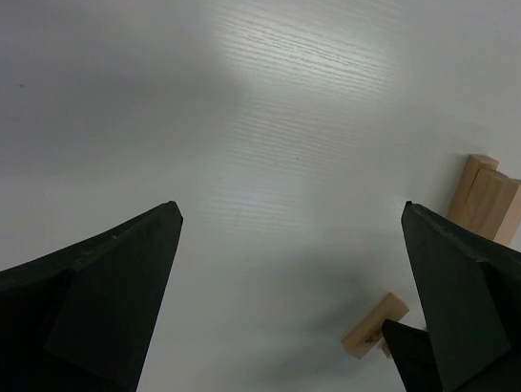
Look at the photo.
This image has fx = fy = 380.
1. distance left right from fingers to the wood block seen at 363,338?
65 millimeters to the right
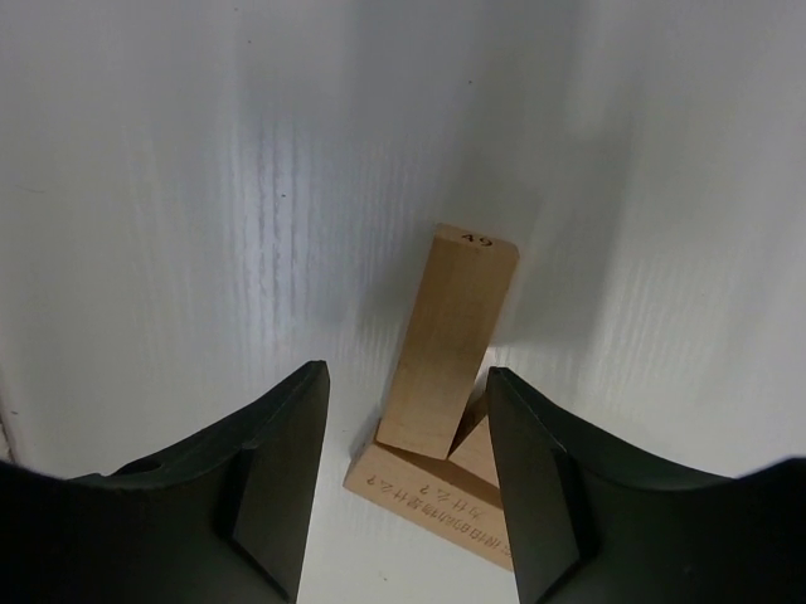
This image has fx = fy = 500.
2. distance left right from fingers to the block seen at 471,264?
19 millimeters to the right
